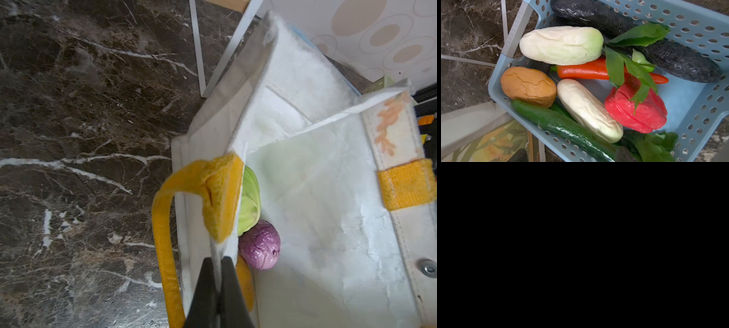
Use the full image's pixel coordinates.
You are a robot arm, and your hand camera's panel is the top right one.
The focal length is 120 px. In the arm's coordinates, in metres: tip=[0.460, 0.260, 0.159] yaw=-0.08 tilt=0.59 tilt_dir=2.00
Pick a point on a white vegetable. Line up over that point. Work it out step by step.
White vegetable: pixel (588, 108)
Going straight down, the gripper lands at: (589, 123)
Offset right in the picture ≈ -0.003 m
Offset up in the picture ≈ 0.021 m
Picture right, in the arm's axes = (cos(yaw), sin(yaw)) = (cos(-0.08), sin(-0.08)) = (0.997, -0.080)
Picture up, in the arm's axes = (-sin(yaw), cos(yaw)) = (0.080, 0.997)
Move = offset right × picture right + offset up × picture up = -0.003 × (0.997, -0.080) + 0.021 × (0.080, 0.997) = (-0.001, 0.021) m
Target = tip + move = (0.460, 0.260) + (-0.001, 0.021) = (0.459, 0.281) m
Distance to move = √((-0.001)² + 0.021²) = 0.021 m
Lined up before moving (within 0.02 m)? 0.021 ≥ 0.02, so no
